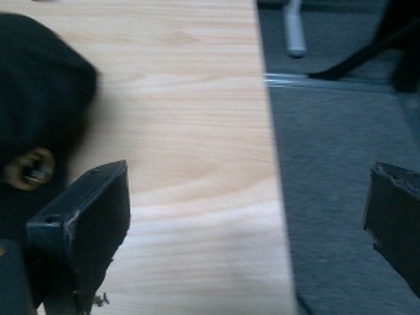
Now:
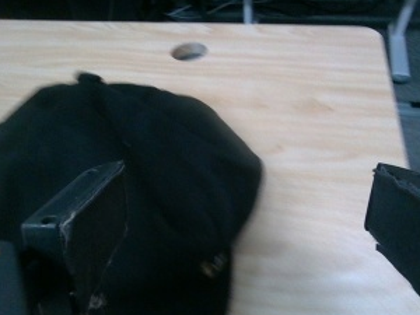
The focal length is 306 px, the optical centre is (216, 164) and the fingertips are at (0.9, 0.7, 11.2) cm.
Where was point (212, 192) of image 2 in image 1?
[18, 89]
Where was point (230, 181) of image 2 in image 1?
[44, 79]
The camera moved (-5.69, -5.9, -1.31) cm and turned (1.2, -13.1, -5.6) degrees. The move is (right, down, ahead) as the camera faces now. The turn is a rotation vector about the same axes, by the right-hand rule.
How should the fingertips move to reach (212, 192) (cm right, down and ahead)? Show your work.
In image 1: (18, 89)
Lens distortion: small
With the camera's turn undone = (18, 89) rotated by (-1.2, 13.1, 5.6) degrees = (113, 90)
Disparity in y = 90 - 192 = -102 px
Pixels from centre = 90 - 164 = -74 px
Depth = (focal length · move down - pixels from centre · move ahead) / disparity = (306 · (-5.9) - (-74) · (-1.31)) / (-102) = (-1805.4 - 96.94) / (-102) = -1902.34 / (-102) = 18.7 cm
Right of the camera = (x - centre x) · depth / focal length = (212 - 216) · 18.7 / 306 = -0.2 cm
Down from the camera = (y - centre y) · depth / focal length = (192 - 164) · 18.7 / 306 = 1.7 cm
Offset = (right, down, depth) - fingertips = (-0.2, 1.7, 18.7) - (0.9, 0.7, 11.2) = (-1.1, 1.0, 7.5) cm
Between the fingers? no
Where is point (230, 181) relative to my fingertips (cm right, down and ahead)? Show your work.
In image 1: (44, 79)
Lens distortion: small
With the camera's turn undone = (44, 79) rotated by (-1.2, 13.1, 5.6) degrees = (135, 82)
Disparity in y = 82 - 181 = -99 px
Pixels from centre = 82 - 164 = -82 px
Depth = (focal length · move down - pixels from centre · move ahead) / disparity = (306 · (-5.9) - (-82) · (-1.31)) / (-99) = (-1805.4 - 107.42) / (-99) = -1912.82 / (-99) = 19.3 cm
Right of the camera = (x - centre x) · depth / focal length = (230 - 216) · 19.3 / 306 = 0.9 cm
Down from the camera = (y - centre y) · depth / focal length = (181 - 164) · 19.3 / 306 = 1.1 cm
Offset = (right, down, depth) - fingertips = (0.9, 1.1, 19.3) - (0.9, 0.7, 11.2) = (0.0, 0.4, 8.1) cm
Between the fingers? no
